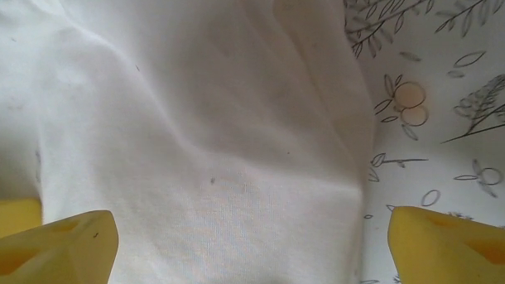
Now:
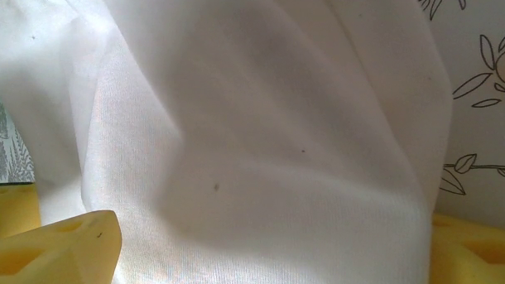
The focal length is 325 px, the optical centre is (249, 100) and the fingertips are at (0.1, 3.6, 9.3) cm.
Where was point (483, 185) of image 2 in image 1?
[389, 174]
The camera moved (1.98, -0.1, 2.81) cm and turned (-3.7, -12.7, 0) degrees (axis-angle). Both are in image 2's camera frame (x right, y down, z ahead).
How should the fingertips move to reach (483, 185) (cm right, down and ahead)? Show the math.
In image 1: (389, 174)
Lens distortion: small
With the camera's turn undone = (389, 174) rotated by (3.7, 12.7, 0) degrees = (482, 160)
Parallax in y = 160 − 185 = -25 px
Pixels from centre = 160 − 100 = 60 px
Depth = (focal length × move down − pixels from centre × move ahead) ÷ parallax = (325 × (-0.1) − 60 × 2.81) ÷ (-25) = (-32.5 − 168.6) ÷ (-25) = -201.1 ÷ (-25) = 8.0 cm
Right of the camera = (x − centre x) × depth ÷ focal length = (483 − 249) × 8.0 ÷ 325 = 5.8 cm
Down from the camera = (y − centre y) × depth ÷ focal length = (185 − 100) × 8.0 ÷ 325 = 2.1 cm
Offset = (right, down, depth) − fingertips = (5.8, 2.1, 8.0) − (0.1, 3.6, 9.3) = (5.7, -1.5, -1.3) cm
Between the fingers? no
